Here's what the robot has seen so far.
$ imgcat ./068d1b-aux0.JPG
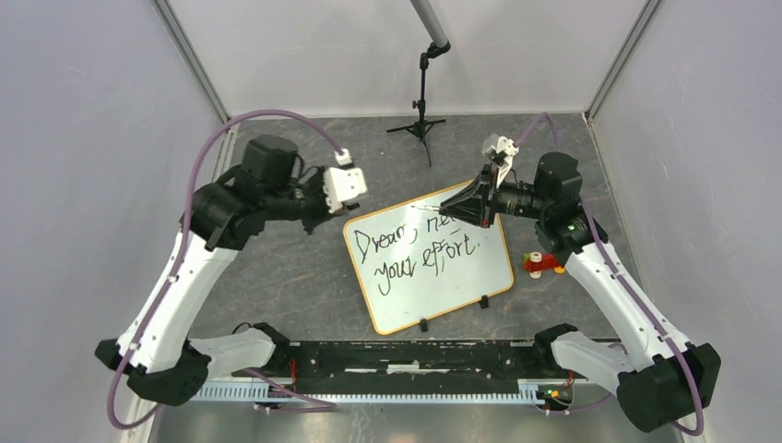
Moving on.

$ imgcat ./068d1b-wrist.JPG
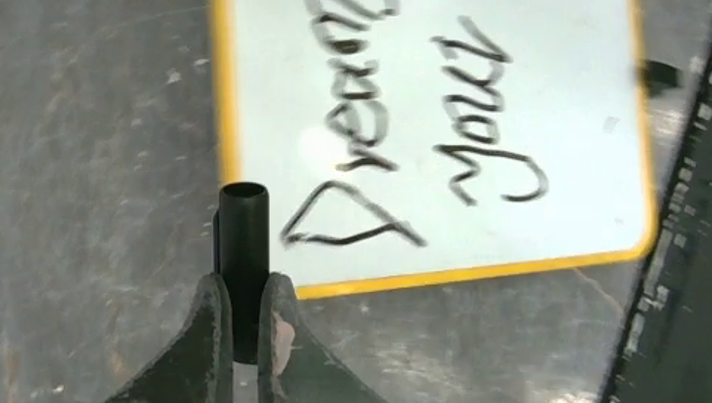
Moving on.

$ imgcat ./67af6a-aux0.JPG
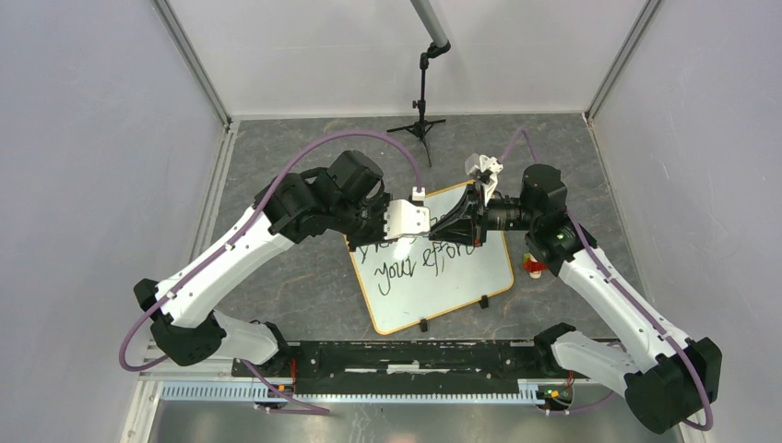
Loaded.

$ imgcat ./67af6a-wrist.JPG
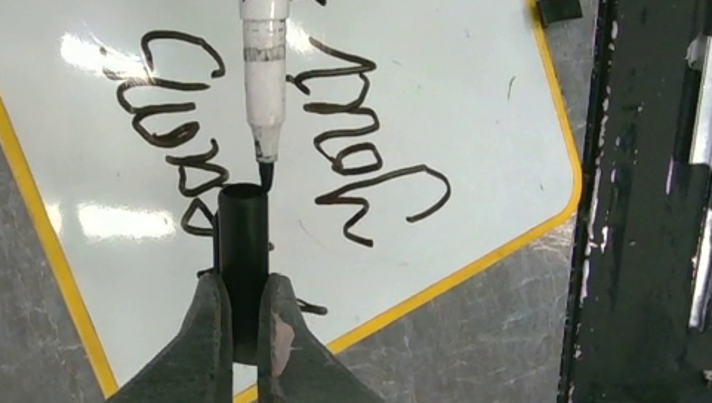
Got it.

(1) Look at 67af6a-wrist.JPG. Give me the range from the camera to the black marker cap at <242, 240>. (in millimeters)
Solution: 133 millimeters
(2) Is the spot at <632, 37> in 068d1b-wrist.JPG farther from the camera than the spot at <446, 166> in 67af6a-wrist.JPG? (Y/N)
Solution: Y
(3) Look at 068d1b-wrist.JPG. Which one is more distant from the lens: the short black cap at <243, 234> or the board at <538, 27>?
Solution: the board
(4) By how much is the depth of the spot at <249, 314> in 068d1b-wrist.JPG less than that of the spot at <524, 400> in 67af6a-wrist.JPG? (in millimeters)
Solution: 321 millimeters
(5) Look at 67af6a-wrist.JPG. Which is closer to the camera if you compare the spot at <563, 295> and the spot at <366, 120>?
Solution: the spot at <366, 120>
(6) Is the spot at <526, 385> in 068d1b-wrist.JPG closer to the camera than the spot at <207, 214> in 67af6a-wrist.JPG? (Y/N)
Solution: N
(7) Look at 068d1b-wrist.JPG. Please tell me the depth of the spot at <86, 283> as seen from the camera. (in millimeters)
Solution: 486 millimeters
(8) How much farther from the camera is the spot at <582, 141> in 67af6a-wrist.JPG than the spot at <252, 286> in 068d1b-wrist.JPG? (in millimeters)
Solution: 264 millimeters
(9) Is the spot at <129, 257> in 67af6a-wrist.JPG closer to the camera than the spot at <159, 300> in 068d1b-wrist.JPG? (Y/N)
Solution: Y
